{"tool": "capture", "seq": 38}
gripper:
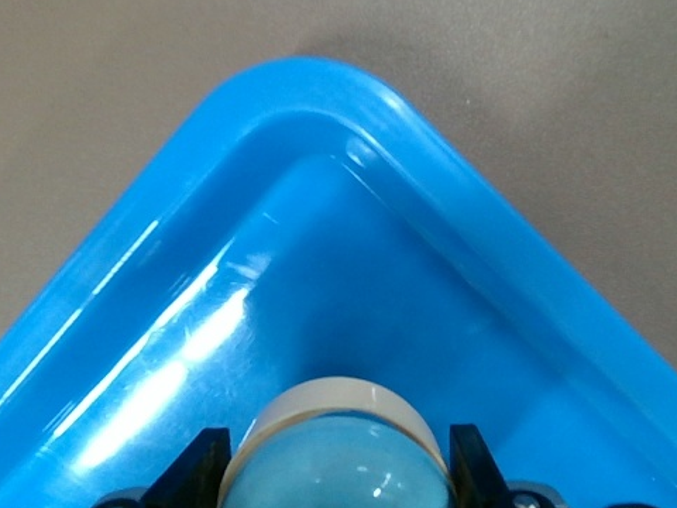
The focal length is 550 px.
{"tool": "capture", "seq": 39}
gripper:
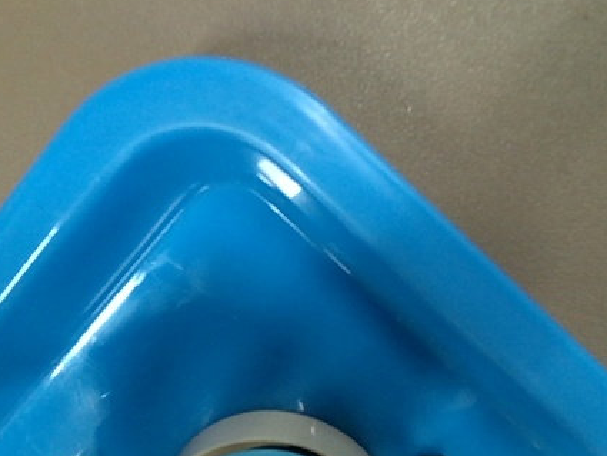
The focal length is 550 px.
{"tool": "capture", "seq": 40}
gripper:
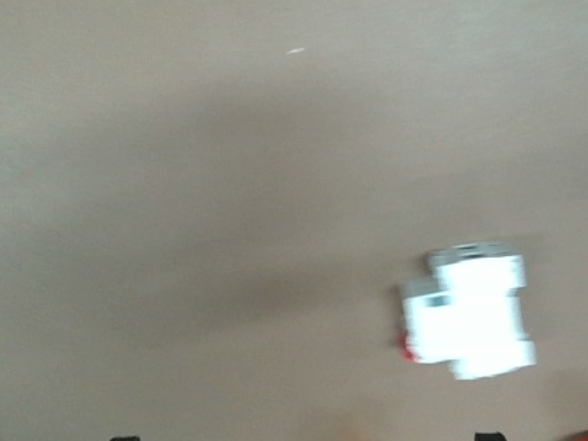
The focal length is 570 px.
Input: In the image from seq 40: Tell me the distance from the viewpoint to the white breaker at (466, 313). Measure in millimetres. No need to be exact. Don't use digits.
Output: Three hundred thirty millimetres.
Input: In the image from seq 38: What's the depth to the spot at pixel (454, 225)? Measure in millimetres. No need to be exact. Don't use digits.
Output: One hundred thirty-four millimetres.
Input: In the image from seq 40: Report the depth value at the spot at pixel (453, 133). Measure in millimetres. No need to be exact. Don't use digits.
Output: Three hundred thirty-eight millimetres.
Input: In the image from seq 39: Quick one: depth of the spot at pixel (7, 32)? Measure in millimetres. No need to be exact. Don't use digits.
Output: One hundred thirty-seven millimetres.
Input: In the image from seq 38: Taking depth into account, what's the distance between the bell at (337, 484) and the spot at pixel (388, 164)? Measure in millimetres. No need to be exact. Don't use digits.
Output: Seventy-four millimetres.
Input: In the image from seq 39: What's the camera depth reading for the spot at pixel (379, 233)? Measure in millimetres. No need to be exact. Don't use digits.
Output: One hundred four millimetres.
